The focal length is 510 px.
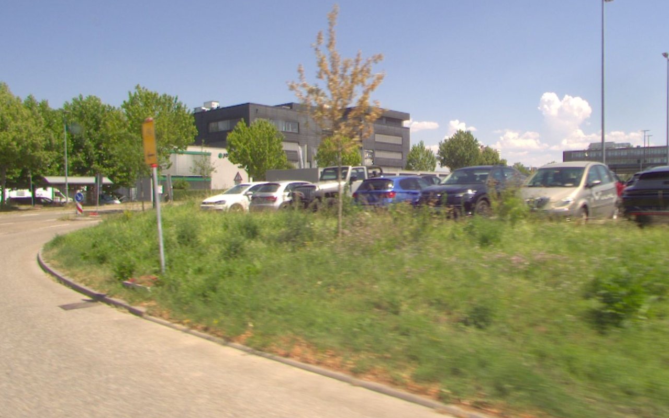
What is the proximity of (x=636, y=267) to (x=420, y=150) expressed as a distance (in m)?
73.4

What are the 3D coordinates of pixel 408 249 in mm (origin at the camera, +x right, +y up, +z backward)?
(1298, -680, -8907)

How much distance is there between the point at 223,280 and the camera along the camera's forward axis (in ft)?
25.6

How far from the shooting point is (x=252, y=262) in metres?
8.94

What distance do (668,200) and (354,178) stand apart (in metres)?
10.3

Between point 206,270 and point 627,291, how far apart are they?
19.9 feet

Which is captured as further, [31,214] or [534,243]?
[31,214]

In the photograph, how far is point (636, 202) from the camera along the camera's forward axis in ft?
30.4

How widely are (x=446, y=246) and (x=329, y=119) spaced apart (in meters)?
3.27

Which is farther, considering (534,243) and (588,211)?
(588,211)

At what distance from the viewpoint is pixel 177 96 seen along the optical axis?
1683 inches

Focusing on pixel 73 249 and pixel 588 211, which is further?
pixel 73 249

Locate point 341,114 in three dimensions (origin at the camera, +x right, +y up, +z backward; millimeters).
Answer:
(146, 1707, -9664)

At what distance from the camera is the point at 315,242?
965cm

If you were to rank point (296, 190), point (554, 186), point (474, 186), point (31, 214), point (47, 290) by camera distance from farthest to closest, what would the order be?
point (31, 214)
point (296, 190)
point (474, 186)
point (554, 186)
point (47, 290)

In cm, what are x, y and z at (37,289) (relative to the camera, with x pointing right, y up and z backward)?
(-517, -136, -975)

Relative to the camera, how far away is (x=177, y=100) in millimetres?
43157

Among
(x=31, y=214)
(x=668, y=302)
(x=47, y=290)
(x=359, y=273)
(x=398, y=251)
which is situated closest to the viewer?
(x=668, y=302)

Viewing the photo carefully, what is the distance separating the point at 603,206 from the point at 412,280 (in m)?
5.37

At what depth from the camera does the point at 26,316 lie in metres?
7.41

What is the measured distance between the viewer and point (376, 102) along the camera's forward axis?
413 inches

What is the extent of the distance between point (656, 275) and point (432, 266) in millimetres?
2906

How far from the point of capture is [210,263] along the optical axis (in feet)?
28.8
